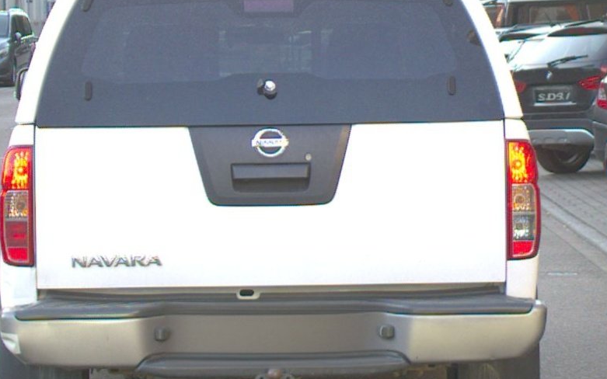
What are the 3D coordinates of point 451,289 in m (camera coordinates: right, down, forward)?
(0.45, 0.30, 8.18)

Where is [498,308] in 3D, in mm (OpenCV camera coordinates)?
(602, 364, 8226)

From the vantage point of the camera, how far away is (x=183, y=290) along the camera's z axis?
26.7 ft

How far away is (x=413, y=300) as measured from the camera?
822 cm

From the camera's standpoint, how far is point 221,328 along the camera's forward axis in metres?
8.13

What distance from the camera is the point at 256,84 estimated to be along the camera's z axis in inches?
380

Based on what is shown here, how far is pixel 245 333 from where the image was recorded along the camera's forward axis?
8165 mm

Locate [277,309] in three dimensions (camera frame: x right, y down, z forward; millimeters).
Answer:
(-80, 368, 8236)

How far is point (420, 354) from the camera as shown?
8153 millimetres

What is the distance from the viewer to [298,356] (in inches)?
320

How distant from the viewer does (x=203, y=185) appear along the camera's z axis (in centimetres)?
810

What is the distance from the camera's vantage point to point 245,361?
819cm
